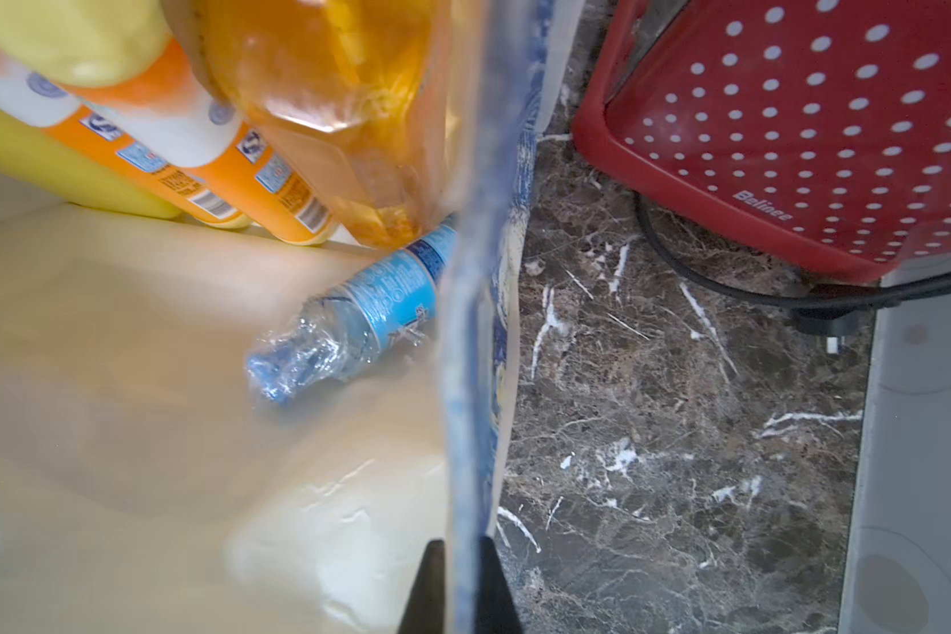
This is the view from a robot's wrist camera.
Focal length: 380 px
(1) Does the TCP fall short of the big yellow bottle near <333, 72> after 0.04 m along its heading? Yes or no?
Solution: yes
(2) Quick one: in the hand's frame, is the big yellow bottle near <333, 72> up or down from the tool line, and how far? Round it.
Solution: up: 0.10 m
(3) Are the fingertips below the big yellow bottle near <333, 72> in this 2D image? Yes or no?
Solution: yes
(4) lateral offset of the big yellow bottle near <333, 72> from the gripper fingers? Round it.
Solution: left: 0.04 m
